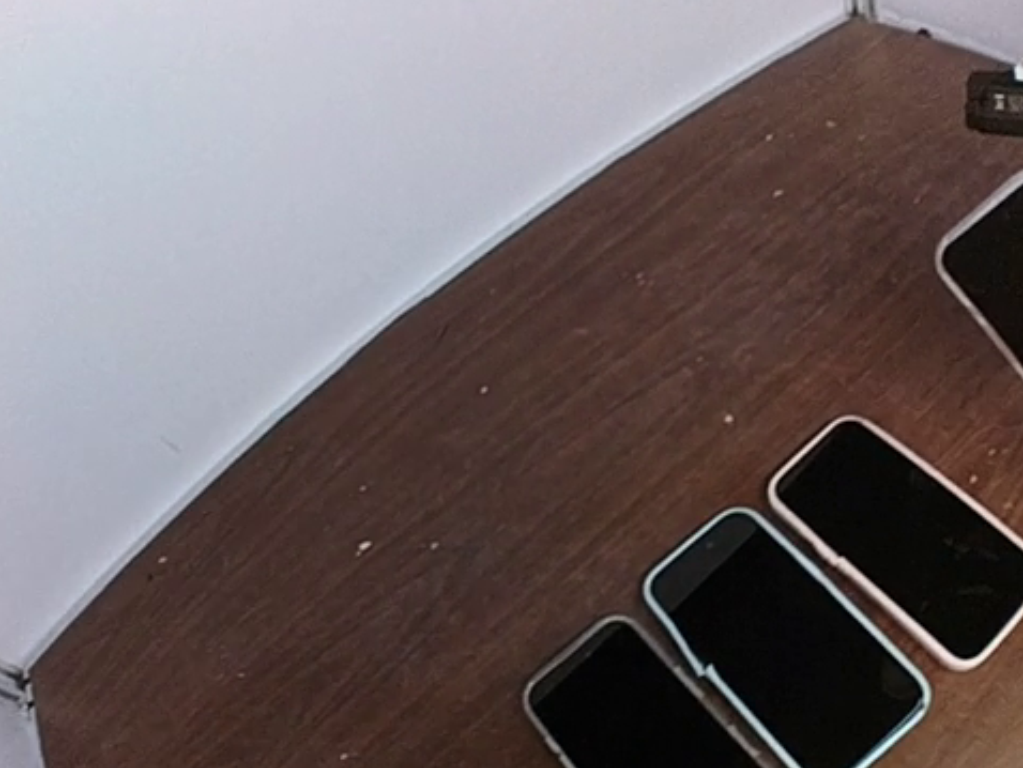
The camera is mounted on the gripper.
In reality, the blue-edged phone at <752, 612> is 7.7 centimetres wide.
